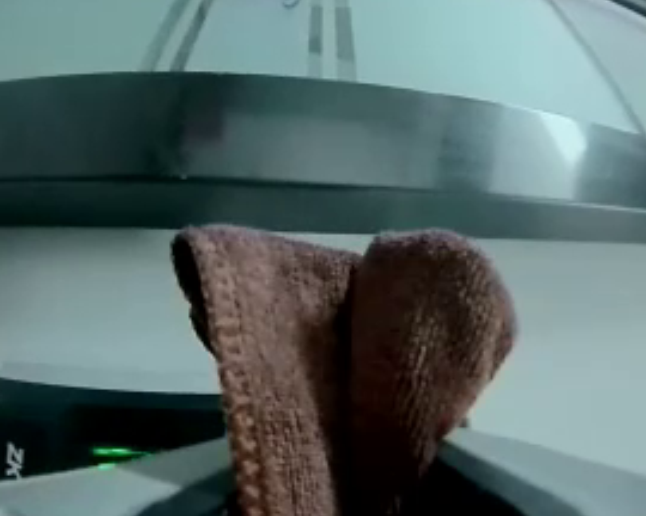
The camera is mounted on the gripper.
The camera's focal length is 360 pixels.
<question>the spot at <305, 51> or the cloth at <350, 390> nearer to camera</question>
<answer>The cloth at <350, 390></answer>
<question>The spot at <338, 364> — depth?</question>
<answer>8.5 cm</answer>
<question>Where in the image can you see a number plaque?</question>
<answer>No number plaque in this image</answer>
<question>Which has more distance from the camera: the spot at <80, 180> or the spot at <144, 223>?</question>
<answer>The spot at <144, 223></answer>
